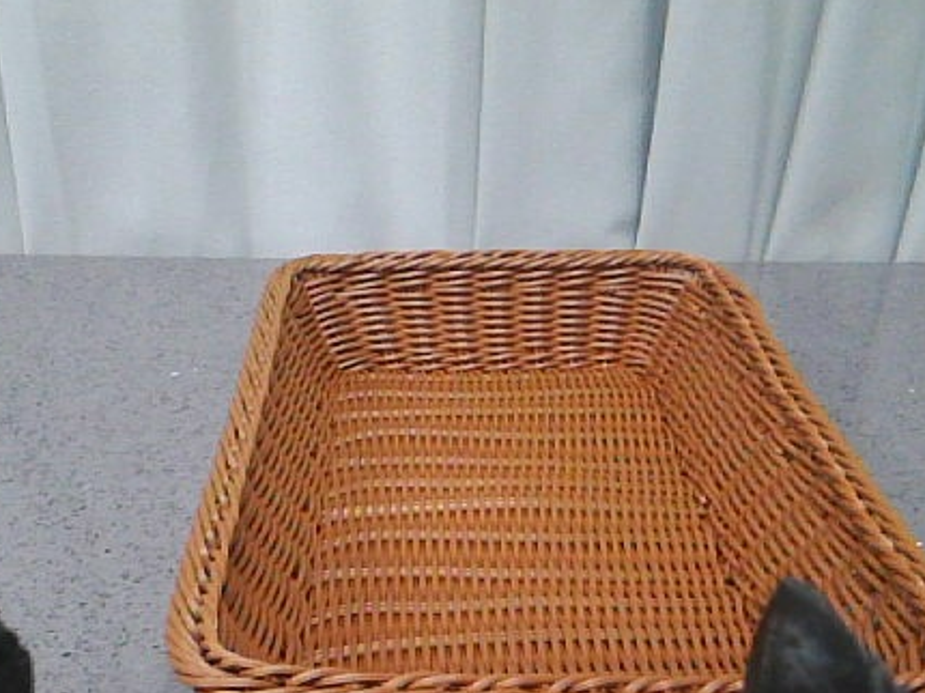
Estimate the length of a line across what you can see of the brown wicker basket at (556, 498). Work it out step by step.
Actual size ≈ 24.4 cm
Edge pixels: (195, 521), (890, 501)
Apparent size = √((890 − 195)² + (521 − 501)²) = 695 px
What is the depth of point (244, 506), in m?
0.390
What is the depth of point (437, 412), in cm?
54.2
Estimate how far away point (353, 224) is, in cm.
74.5
